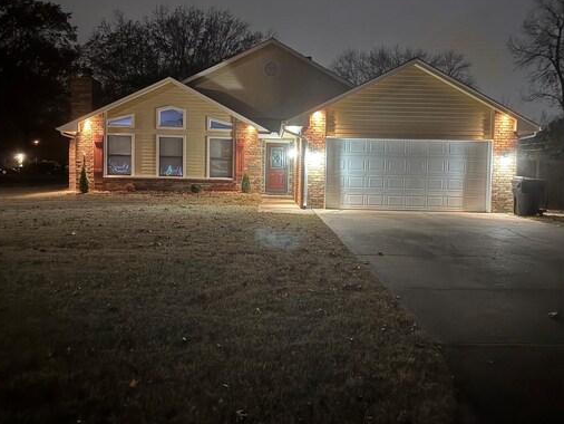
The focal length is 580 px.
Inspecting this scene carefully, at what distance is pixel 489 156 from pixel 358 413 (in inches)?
592

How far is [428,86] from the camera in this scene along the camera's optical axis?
56.9 feet

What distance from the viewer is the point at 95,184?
23.0 meters

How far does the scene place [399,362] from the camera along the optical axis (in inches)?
190

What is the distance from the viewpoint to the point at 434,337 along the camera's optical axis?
219 inches

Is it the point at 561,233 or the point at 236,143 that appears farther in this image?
the point at 236,143

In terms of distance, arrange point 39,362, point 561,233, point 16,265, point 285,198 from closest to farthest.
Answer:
point 39,362 → point 16,265 → point 561,233 → point 285,198

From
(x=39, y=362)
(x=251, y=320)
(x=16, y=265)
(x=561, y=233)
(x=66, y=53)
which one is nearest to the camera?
(x=39, y=362)

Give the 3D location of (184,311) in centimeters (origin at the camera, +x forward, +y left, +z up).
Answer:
(604, 101, -103)

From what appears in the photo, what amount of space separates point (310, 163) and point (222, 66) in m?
9.99

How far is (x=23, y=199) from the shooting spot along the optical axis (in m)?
21.3

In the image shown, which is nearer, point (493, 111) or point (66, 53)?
point (493, 111)

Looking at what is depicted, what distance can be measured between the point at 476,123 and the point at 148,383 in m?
15.2

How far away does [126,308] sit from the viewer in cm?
609

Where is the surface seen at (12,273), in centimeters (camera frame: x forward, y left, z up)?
(749, 344, -79)

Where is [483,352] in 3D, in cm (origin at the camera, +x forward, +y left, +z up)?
(521, -180, -125)

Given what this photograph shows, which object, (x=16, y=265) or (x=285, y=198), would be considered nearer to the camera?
(x=16, y=265)

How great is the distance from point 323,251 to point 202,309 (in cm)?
412

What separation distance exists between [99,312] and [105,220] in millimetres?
8456

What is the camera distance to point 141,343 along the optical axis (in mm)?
5087

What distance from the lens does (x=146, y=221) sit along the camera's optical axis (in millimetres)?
13864

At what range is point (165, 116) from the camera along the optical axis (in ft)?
74.7

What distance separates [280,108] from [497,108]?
10.5m
